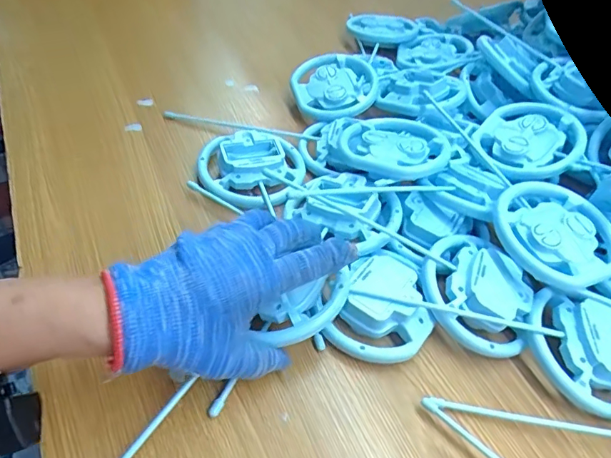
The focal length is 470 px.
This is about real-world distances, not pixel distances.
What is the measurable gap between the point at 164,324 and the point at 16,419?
9.3cm

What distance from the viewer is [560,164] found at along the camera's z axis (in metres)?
0.46

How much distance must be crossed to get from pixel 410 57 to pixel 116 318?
604 millimetres

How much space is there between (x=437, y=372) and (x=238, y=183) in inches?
9.73

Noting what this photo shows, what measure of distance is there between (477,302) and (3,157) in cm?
102.5

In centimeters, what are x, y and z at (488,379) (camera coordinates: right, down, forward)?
(14.1, 11.6, 36.1)

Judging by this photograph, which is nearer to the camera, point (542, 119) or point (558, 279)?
point (558, 279)

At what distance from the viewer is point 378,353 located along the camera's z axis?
345mm

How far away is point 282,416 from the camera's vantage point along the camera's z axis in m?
0.32

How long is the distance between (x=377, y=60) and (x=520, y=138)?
255mm

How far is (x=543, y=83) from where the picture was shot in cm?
54.5

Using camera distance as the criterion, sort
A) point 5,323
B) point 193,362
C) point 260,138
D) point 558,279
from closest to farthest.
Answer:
point 5,323 → point 193,362 → point 558,279 → point 260,138

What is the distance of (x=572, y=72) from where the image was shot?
0.54 metres

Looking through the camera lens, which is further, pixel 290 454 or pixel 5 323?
pixel 290 454

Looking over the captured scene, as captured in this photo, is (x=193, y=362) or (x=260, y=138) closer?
(x=193, y=362)

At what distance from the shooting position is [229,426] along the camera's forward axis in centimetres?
30.6

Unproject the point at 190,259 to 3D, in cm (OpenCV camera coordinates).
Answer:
(-7.1, 1.9, 29.0)

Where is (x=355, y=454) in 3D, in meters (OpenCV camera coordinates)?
(0.033, 0.148, 0.306)

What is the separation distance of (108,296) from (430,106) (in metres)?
0.41

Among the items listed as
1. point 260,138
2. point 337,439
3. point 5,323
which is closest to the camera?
point 5,323

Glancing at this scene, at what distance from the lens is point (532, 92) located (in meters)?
0.55

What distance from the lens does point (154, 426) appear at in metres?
0.29

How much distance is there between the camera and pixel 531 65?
1.891 feet
